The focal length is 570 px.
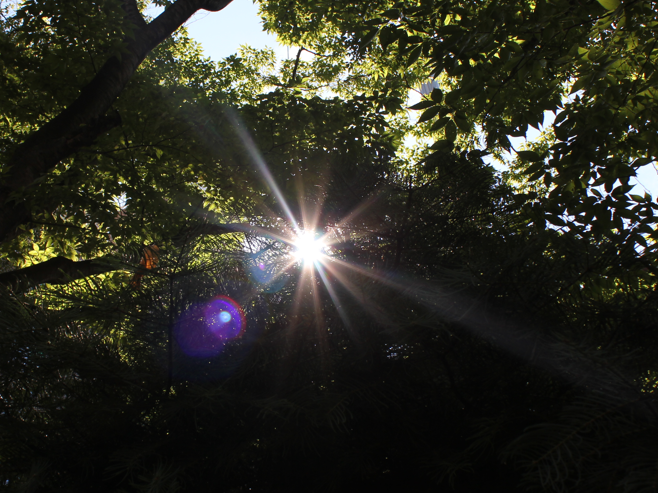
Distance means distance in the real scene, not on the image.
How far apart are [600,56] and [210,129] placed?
449cm

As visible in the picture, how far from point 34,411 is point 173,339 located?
1.80 ft

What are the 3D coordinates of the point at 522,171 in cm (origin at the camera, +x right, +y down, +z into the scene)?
(177, -69, 556)

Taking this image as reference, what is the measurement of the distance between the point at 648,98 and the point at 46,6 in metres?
6.56

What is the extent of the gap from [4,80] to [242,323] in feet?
23.5

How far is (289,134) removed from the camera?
7356 mm

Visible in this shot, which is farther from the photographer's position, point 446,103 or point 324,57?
point 324,57

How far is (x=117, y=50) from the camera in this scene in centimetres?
708

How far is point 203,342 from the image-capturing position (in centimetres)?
222

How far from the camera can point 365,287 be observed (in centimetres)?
223

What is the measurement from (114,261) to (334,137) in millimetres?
4450

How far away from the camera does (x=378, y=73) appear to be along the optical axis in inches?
410

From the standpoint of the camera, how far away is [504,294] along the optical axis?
2.07 meters

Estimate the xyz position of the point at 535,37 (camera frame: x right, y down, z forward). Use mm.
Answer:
(1422, -1453, 4241)

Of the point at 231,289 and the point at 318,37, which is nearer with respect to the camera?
the point at 231,289

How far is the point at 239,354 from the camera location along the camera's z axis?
2238 mm

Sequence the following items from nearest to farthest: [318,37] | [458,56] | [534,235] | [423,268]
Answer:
[423,268] → [534,235] → [458,56] → [318,37]

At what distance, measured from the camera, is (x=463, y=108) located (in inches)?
205

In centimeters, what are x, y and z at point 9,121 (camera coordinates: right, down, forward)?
(-489, -190, 839)

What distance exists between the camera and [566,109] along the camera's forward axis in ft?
15.0

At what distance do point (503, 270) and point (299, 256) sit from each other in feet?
2.78

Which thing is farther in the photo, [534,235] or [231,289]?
[534,235]

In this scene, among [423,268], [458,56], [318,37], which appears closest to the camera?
[423,268]
